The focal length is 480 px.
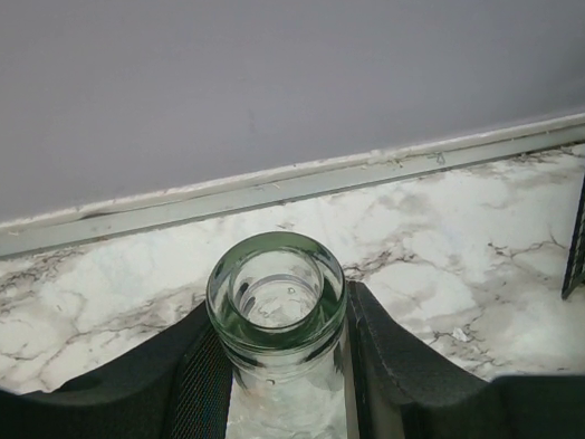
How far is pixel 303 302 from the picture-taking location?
108 millimetres

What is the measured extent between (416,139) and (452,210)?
0.265 feet

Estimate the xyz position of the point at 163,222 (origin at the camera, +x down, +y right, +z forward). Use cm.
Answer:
(0.3, -11.0, 42.0)

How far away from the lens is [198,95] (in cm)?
35.6

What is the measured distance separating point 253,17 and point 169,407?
28.4 cm

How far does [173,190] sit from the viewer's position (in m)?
0.439

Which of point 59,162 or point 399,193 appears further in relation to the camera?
point 399,193

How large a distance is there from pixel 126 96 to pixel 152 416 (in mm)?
317

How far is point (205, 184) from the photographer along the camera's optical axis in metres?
0.439

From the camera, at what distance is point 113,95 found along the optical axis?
342mm

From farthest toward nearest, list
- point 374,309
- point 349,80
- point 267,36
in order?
point 349,80 → point 267,36 → point 374,309

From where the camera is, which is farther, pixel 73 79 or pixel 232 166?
pixel 232 166

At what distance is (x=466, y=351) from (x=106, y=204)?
0.325 m

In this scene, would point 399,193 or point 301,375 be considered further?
point 399,193

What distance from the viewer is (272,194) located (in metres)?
0.429

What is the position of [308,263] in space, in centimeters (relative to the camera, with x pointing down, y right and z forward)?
(1.0, 0.4, 10.8)

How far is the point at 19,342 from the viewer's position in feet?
1.221

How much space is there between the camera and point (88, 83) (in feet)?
1.076

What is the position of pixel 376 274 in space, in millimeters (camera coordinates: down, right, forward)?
(44, 67, 381)

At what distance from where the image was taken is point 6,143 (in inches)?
14.16

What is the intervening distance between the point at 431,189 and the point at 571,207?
118mm

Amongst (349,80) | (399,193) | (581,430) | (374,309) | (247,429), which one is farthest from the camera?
(399,193)

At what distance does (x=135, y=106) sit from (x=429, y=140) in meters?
0.258
